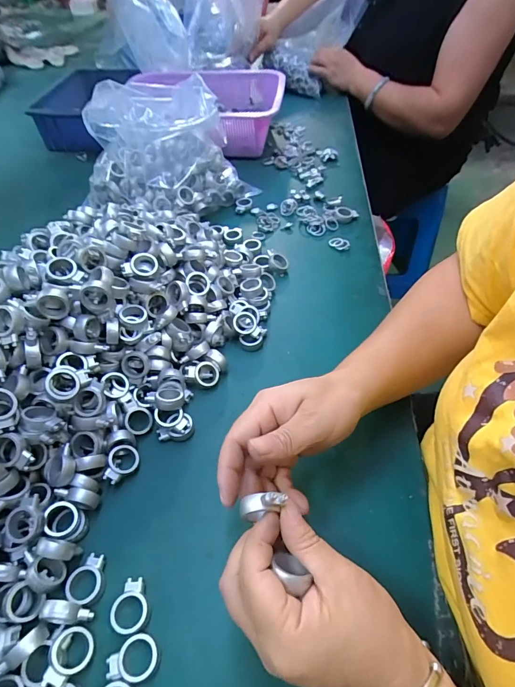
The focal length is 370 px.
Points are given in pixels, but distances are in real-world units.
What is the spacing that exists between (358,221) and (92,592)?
0.54 m

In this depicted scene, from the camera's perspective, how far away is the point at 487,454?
20.7 cm

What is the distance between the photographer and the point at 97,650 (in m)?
0.23

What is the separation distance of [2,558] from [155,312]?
248mm

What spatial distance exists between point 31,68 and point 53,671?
1.38 meters

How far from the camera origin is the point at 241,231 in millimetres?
548

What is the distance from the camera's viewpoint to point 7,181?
701 millimetres

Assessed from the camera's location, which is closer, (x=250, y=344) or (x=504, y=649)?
(x=504, y=649)

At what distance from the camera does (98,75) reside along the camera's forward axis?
828 mm

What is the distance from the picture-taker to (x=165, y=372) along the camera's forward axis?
0.36m

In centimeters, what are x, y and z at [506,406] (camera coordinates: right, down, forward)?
(14.2, 3.8, 21.2)

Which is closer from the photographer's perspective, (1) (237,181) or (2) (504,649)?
(2) (504,649)

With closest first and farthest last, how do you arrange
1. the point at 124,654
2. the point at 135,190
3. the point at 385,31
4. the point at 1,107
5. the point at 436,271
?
the point at 124,654 < the point at 436,271 < the point at 135,190 < the point at 385,31 < the point at 1,107

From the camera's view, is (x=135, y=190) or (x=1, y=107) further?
(x=1, y=107)

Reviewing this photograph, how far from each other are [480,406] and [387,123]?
2.456 ft

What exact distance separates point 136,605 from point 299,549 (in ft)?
0.44

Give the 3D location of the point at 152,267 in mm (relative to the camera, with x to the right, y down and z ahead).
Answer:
(-104, -72, 378)

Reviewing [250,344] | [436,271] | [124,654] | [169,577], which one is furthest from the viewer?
[250,344]

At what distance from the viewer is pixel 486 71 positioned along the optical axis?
743mm

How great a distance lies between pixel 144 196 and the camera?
0.54 metres

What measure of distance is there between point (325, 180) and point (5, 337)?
0.53 metres

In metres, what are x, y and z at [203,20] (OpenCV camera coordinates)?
(-0.100, -0.588, 0.746)

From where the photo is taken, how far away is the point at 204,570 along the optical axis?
26.7cm
